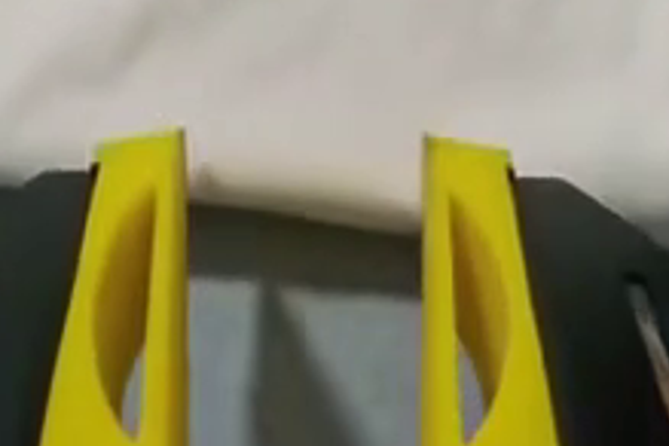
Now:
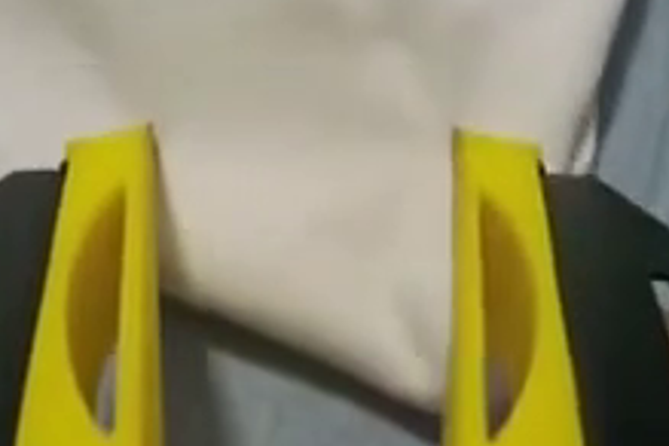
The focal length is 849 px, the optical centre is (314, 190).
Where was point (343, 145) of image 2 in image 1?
[538, 112]
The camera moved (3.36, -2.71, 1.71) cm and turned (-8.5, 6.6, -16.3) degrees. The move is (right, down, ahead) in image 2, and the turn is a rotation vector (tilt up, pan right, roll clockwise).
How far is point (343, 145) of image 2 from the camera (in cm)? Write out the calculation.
Match in image 1: (538, 112)
Lens distortion: small
Without the rotation = (538, 112) rotated by (8.5, -6.6, 16.3) degrees = (471, 40)
Parallax in x = 471 - 343 = 128 px
Pixels from centre = 471 - 314 = 157 px
Depth = (focal length · move right - pixels from centre · move ahead) / parallax = (849 · 3.36 - 157 · 1.71) / 128 = (2852.64 - 268.47) / 128 = 2584.17 / 128 = 20.2 cm
